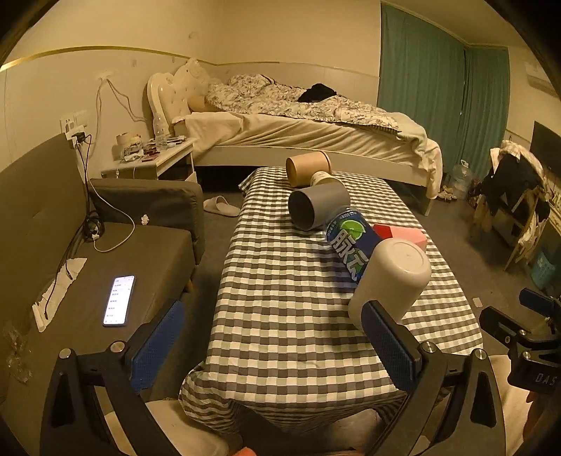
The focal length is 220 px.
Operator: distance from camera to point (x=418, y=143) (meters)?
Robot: 1.106
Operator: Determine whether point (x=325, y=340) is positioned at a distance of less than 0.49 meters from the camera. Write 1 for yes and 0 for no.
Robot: 1
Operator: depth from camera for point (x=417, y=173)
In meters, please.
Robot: 1.249
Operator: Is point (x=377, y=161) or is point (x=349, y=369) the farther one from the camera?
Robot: point (x=377, y=161)
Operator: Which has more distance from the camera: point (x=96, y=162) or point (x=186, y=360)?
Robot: point (x=96, y=162)
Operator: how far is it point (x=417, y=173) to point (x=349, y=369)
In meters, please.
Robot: 1.565
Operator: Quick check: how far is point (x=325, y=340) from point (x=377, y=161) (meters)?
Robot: 1.373
